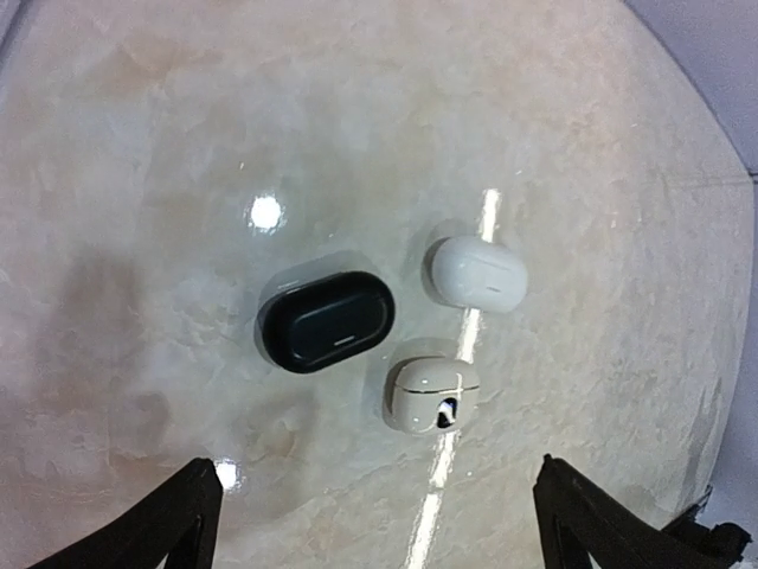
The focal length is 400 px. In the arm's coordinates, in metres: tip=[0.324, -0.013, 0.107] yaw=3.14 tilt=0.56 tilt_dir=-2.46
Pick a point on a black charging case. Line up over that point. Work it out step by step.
Black charging case: at (333, 319)
Where the gripper would land: (276, 366)
Gap right in the picture ≈ 0.023 m
Gap up in the picture ≈ 0.026 m
Picture right, in the arm's axes = (cos(yaw), sin(yaw)) = (cos(3.14), sin(3.14)) = (-1.000, 0.002)
Picture up, in the arm's axes = (-sin(yaw), cos(yaw)) = (-0.002, -1.000)
Move = gap right × picture right + gap up × picture up = 0.023 × (-1.000, 0.002) + 0.026 × (-0.002, -1.000) = (-0.023, -0.026) m
Goal = tip + move = (0.324, -0.013) + (-0.023, -0.026) = (0.301, -0.039) m
Distance to move = √((-0.023)² + (-0.026)²) = 0.035 m
Lined up already (within 0.02 m)? 0.035 ≥ 0.02, so no
